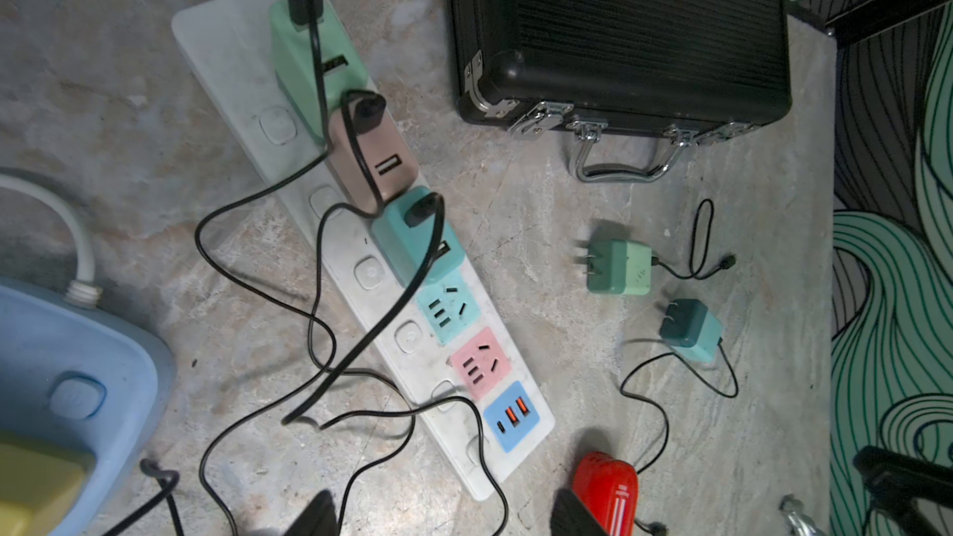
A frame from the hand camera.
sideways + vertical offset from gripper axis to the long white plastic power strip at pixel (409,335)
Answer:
Left: 20 mm, down: 23 mm.
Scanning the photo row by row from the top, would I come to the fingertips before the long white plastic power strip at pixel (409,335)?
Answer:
No.
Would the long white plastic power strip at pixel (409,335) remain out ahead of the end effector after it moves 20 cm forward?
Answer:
No.
